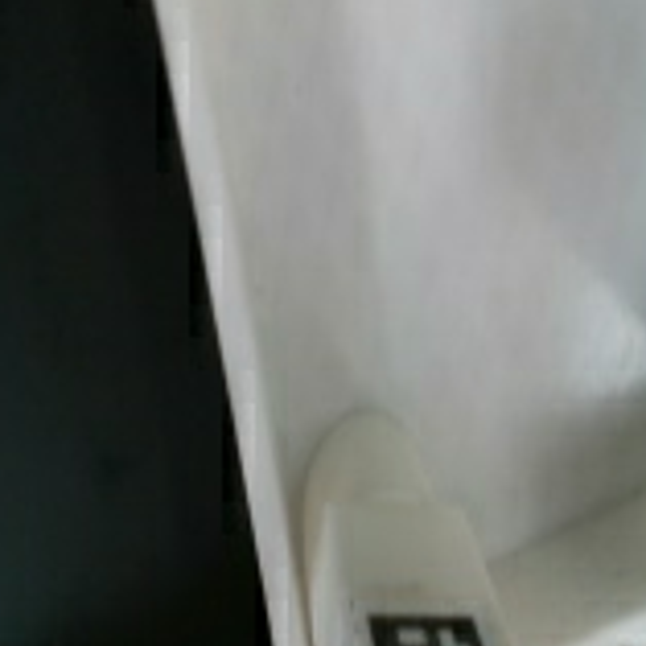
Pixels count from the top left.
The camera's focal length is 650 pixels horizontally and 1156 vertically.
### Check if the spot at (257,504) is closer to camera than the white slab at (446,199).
yes

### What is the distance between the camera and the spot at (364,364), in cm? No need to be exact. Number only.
16

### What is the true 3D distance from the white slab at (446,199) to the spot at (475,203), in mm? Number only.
7

